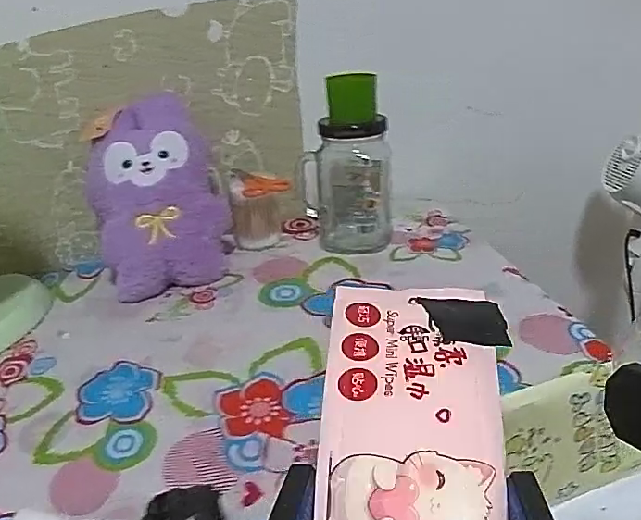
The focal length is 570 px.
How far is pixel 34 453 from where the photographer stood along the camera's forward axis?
1.219 ft

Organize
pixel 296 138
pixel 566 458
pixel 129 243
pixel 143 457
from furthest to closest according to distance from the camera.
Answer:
1. pixel 296 138
2. pixel 129 243
3. pixel 143 457
4. pixel 566 458

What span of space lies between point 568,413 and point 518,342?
0.201 meters

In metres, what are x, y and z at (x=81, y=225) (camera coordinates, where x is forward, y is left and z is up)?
(0.663, 0.297, 0.049)

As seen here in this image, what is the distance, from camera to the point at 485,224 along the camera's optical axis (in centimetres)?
81.2

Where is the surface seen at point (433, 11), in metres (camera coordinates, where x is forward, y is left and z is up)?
(0.667, -0.132, 0.320)

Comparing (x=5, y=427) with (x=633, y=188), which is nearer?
(x=5, y=427)

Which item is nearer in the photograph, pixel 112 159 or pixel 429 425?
pixel 429 425

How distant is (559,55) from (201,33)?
1.588ft

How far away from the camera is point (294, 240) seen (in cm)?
65.7

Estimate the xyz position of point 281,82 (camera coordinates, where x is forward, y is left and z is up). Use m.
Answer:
(0.664, 0.051, 0.213)

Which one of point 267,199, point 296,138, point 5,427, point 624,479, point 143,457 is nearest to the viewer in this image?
point 624,479

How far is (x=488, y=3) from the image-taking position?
0.676 m

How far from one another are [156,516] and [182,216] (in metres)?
0.349

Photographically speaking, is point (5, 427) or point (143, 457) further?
point (5, 427)

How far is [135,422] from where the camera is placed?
0.395 meters

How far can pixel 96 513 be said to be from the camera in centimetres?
31.6

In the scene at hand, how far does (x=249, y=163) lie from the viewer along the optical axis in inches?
27.31

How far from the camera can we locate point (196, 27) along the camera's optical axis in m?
0.611

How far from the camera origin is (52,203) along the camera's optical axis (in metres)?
0.641

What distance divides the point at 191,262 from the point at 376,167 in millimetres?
210

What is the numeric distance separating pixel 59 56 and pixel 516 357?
0.575m

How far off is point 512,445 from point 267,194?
40.6 cm
